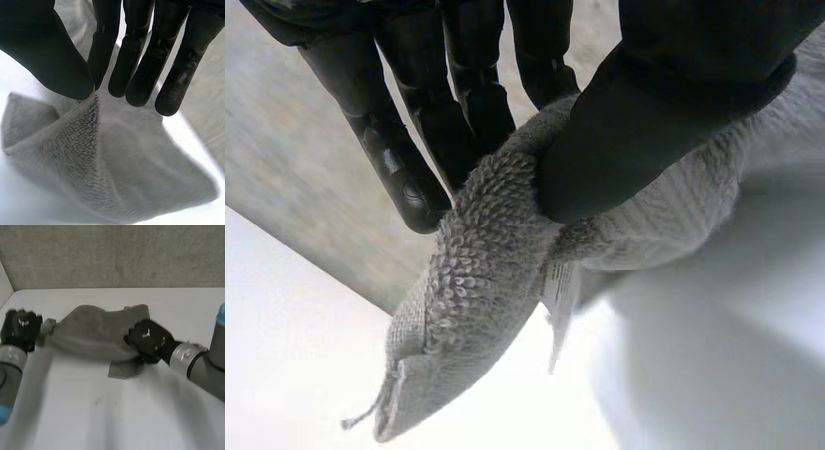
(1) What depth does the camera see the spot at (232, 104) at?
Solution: 22.4 in
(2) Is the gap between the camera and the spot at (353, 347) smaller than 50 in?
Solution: yes
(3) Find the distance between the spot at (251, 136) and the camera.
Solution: 23.0 in
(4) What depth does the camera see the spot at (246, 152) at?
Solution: 23.1 in
